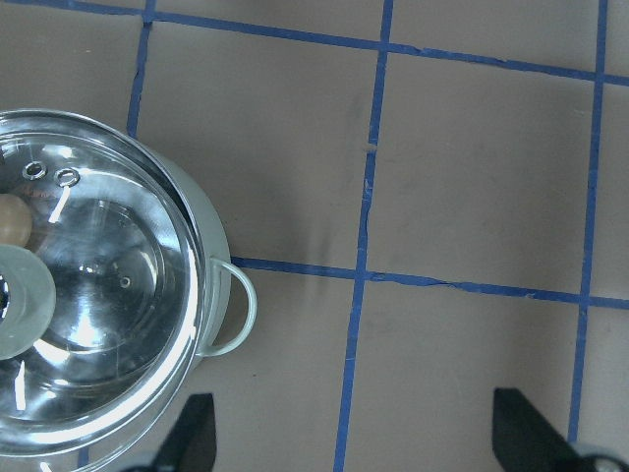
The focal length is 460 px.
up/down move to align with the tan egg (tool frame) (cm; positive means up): +4.7
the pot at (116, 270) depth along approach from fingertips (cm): 25.4
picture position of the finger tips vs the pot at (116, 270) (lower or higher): lower
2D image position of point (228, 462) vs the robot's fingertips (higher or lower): lower
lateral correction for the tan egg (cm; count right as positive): -26.6
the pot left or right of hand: left
